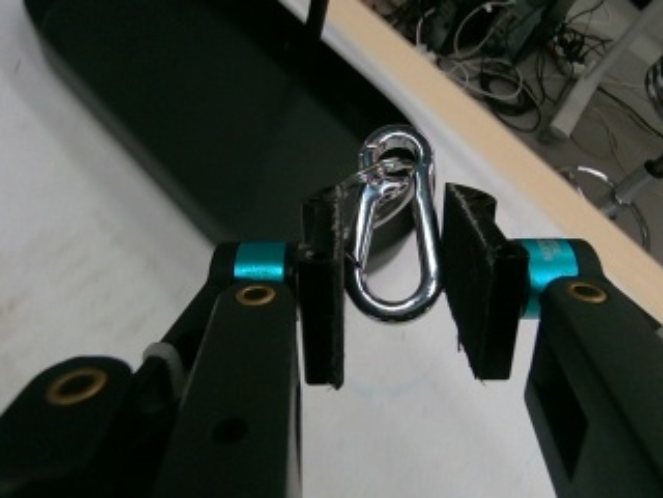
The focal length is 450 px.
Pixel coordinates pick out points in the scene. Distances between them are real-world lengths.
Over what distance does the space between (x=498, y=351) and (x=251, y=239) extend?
7.60 inches

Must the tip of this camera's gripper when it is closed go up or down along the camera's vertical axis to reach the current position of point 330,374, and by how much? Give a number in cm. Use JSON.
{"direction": "down", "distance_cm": 1.8}

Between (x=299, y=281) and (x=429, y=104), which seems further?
(x=429, y=104)

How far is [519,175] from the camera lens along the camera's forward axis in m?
0.364

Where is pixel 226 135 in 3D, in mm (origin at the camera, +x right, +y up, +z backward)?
(-67, 73, -294)

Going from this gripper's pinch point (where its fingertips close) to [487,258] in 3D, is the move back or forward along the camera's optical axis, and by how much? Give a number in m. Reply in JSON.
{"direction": "back", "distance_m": 0.031}

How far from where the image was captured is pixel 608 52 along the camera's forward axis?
1432 millimetres

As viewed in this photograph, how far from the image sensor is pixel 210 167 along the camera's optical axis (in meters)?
0.279

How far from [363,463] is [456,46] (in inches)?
60.05

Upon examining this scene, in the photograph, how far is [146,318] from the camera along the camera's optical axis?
22.7cm

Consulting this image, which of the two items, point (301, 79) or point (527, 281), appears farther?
point (301, 79)

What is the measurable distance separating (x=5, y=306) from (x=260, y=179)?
0.471ft

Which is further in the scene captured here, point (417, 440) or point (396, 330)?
point (396, 330)

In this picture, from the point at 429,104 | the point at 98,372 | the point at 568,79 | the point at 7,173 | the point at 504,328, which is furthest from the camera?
the point at 568,79

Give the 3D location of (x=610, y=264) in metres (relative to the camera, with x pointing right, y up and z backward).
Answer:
(0.211, -0.012, -0.327)

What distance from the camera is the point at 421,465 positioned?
0.221 metres

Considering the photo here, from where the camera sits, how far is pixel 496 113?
1.409 metres

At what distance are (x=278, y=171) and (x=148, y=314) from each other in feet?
0.384

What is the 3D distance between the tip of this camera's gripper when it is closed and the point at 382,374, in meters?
0.143

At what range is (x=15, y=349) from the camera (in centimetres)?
20.7

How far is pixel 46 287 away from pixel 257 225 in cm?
10.8

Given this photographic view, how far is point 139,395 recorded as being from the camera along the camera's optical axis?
63mm

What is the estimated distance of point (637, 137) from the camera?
61.55 inches

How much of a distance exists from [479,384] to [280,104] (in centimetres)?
22.5

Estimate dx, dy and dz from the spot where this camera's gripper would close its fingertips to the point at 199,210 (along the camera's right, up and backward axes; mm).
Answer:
(-82, 26, -122)

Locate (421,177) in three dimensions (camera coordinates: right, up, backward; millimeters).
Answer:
(22, 17, -107)

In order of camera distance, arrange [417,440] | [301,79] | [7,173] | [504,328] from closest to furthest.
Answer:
[504,328]
[417,440]
[7,173]
[301,79]
